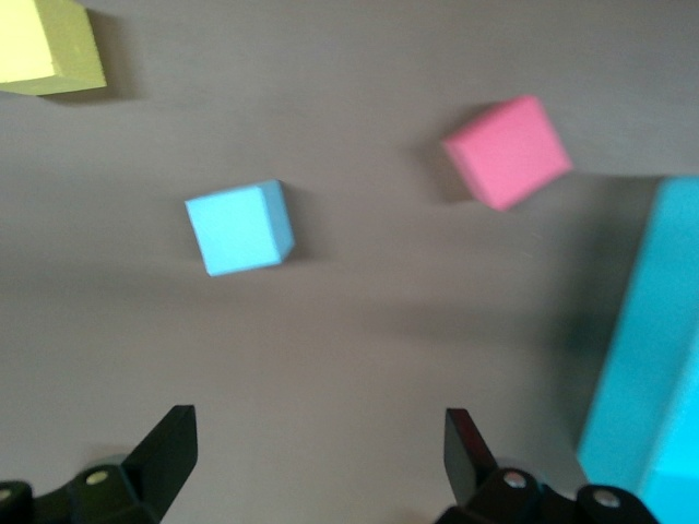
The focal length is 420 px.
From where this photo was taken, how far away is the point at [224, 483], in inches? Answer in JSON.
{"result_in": 18.5}

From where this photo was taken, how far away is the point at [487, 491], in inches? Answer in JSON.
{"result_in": 4.0}

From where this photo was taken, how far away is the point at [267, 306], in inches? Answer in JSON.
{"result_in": 16.1}

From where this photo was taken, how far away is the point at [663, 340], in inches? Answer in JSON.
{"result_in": 13.1}

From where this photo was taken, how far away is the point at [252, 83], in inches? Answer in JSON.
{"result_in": 13.8}

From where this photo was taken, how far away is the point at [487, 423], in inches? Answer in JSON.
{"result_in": 17.3}

